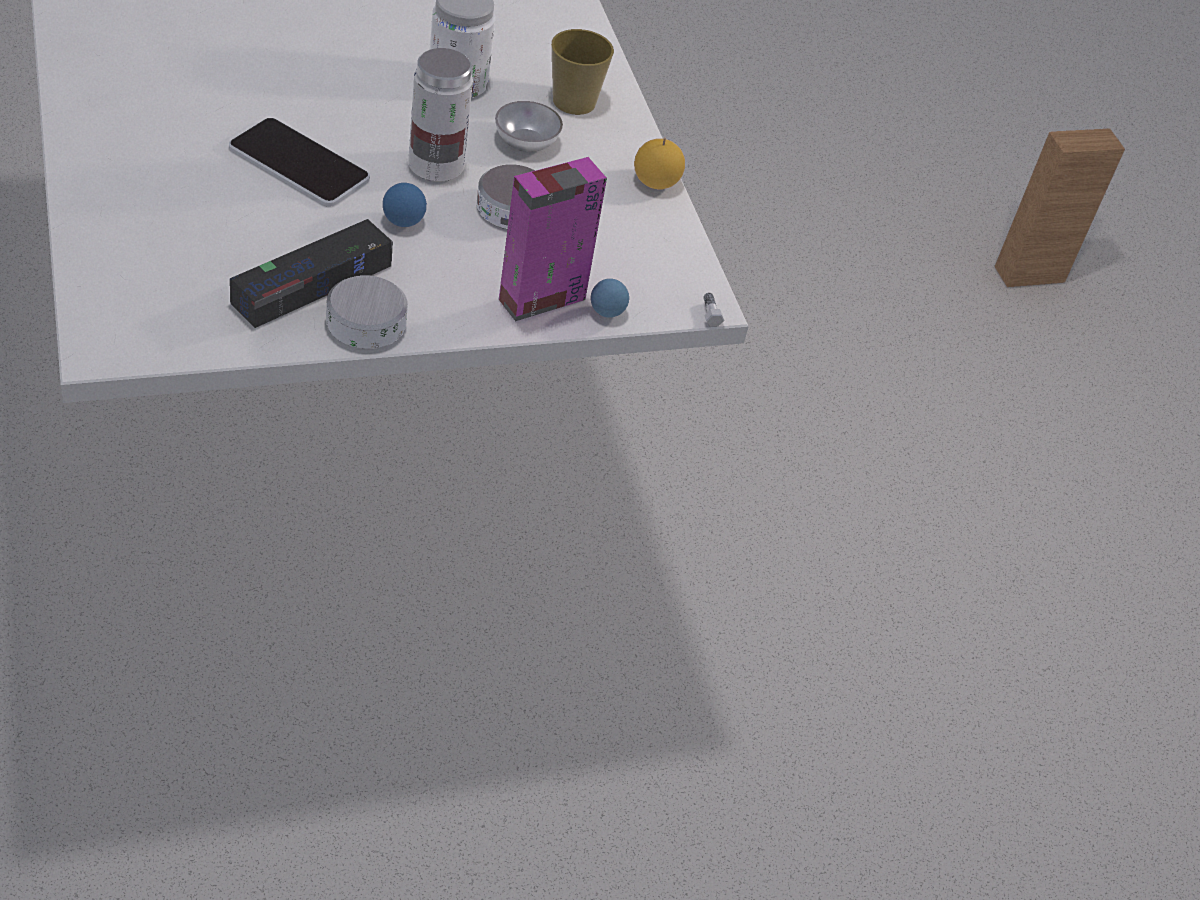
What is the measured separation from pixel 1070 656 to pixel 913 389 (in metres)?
0.583

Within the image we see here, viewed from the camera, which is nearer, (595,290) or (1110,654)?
(595,290)

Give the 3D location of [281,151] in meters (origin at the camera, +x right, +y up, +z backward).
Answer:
(-0.372, 0.349, -1.962)

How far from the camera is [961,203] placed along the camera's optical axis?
131.09 inches

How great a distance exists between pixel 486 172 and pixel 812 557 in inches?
38.28

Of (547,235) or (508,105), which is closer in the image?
(547,235)

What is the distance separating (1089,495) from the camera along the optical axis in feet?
9.263

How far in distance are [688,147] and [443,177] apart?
143.8 centimetres

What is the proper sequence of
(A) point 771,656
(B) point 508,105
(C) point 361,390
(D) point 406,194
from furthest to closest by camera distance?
(C) point 361,390
(A) point 771,656
(B) point 508,105
(D) point 406,194

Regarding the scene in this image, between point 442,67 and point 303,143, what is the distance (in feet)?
0.686

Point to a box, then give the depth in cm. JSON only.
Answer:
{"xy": [309, 272], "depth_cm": 178.5}

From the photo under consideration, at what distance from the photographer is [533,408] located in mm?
2782

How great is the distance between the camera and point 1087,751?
2463 millimetres

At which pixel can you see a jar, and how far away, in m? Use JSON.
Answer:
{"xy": [440, 114], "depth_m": 1.899}

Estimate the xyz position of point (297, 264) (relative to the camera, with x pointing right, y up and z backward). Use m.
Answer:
(-0.322, 0.198, -1.791)

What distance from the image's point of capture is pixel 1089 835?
7.756ft

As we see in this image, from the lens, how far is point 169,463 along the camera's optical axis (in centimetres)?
259.3

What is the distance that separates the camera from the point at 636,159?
78.80 inches

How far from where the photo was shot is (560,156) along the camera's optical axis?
2.042m
